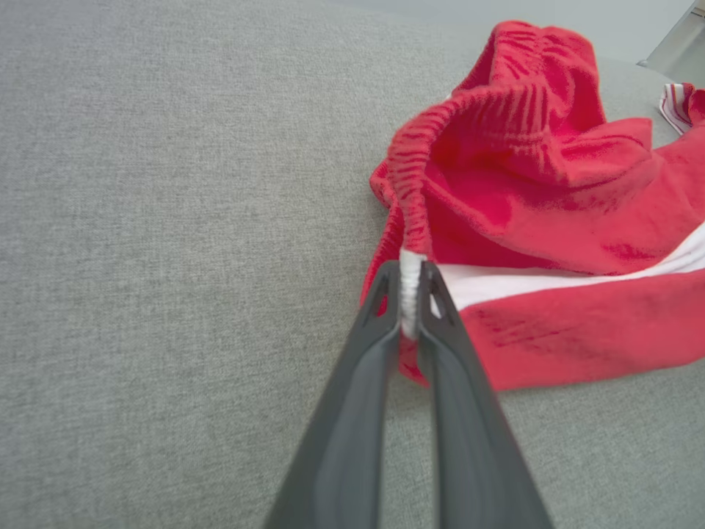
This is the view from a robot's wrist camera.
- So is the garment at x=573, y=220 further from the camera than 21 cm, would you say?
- no
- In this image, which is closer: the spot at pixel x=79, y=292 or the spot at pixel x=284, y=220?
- the spot at pixel x=79, y=292
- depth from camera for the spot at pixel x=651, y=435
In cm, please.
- 17.4 cm
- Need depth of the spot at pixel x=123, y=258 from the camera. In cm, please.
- 16.0 cm
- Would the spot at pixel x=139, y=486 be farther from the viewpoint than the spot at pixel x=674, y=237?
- no
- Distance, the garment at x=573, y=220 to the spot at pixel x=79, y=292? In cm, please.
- 20.7 cm
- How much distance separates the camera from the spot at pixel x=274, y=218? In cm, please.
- 18.2 cm
